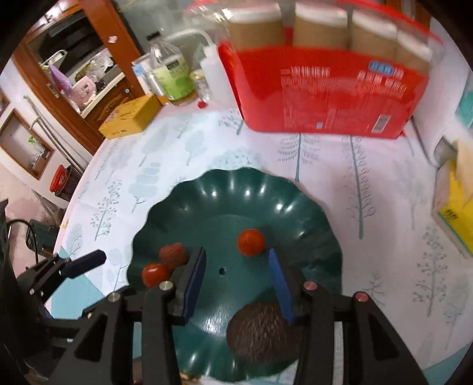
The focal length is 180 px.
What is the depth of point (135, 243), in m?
0.203
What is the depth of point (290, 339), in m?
0.104
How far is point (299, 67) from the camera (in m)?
0.140
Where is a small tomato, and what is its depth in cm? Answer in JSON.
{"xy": [252, 241], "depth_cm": 16.8}
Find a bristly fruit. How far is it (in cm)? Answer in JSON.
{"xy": [262, 331], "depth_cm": 10.7}
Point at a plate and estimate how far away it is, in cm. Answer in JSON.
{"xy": [237, 184], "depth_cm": 21.2}
